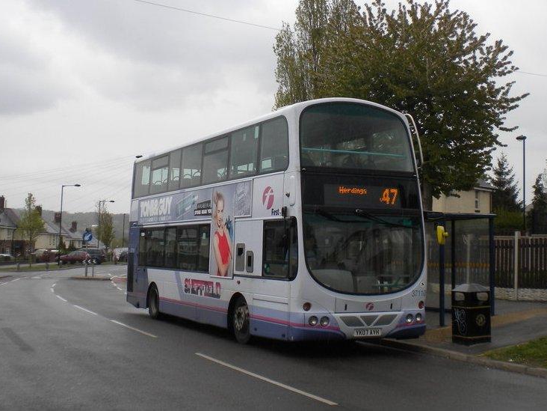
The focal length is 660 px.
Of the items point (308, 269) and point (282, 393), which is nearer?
point (282, 393)

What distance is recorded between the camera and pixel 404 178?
1239 centimetres

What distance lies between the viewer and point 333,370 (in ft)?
34.9

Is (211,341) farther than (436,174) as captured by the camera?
No

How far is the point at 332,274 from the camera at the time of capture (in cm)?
1158

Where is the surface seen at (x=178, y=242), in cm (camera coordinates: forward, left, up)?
(1697, 241, -93)

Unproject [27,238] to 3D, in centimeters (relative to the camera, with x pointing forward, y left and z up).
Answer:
(7921, 2911, -389)

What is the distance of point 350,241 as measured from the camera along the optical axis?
11.7 metres

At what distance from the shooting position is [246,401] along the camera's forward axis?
8.21m

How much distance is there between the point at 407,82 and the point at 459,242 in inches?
190

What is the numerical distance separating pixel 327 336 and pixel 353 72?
10.1m

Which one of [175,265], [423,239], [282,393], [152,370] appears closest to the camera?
[282,393]

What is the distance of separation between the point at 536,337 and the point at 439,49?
933cm

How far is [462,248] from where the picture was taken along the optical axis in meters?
17.8

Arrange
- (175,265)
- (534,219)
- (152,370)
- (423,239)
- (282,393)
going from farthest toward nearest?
(534,219), (175,265), (423,239), (152,370), (282,393)

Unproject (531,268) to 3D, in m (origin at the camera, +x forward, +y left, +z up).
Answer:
(18.54, -7.27, -1.77)

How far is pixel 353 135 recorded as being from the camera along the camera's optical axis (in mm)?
12343

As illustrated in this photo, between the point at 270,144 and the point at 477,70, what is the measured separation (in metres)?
8.51

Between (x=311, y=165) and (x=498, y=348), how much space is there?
185 inches

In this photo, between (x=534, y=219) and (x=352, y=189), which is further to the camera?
(x=534, y=219)

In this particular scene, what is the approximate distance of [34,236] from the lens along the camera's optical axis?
7219cm

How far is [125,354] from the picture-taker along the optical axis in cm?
1211

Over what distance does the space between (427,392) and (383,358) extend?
3.10 m
